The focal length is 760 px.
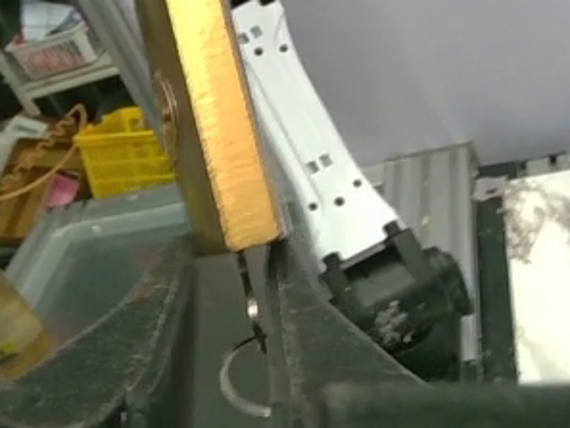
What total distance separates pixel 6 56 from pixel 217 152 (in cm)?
258.7

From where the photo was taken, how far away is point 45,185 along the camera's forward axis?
7.143ft

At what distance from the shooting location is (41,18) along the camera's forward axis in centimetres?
238.5

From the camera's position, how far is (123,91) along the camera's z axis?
99.15 inches

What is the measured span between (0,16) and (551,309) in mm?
2313

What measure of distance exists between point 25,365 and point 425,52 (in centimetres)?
52.4

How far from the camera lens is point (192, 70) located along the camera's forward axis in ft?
0.387

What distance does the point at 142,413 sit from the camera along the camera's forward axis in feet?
0.237

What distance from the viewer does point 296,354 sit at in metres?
0.090

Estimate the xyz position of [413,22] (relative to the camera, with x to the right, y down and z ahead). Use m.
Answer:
(0.125, -0.186, 0.722)

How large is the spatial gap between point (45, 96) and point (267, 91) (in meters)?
2.200

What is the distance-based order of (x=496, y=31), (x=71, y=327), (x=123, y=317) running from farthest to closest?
(x=71, y=327)
(x=496, y=31)
(x=123, y=317)

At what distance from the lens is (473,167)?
79.2 centimetres

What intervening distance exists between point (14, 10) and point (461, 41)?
2.095m

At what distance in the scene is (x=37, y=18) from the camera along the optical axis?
7.836ft

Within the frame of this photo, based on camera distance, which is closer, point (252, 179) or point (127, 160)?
point (252, 179)

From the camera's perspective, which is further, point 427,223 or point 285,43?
point 427,223

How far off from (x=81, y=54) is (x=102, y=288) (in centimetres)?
170.5

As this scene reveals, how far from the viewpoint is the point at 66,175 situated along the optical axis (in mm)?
2202

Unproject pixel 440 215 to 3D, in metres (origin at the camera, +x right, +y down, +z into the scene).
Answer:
(0.152, 0.001, 0.745)

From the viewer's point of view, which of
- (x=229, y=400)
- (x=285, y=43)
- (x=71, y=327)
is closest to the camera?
(x=285, y=43)

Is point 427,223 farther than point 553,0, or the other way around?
point 427,223

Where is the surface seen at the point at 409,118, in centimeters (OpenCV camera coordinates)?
(13.2, -10.3, 80.0)
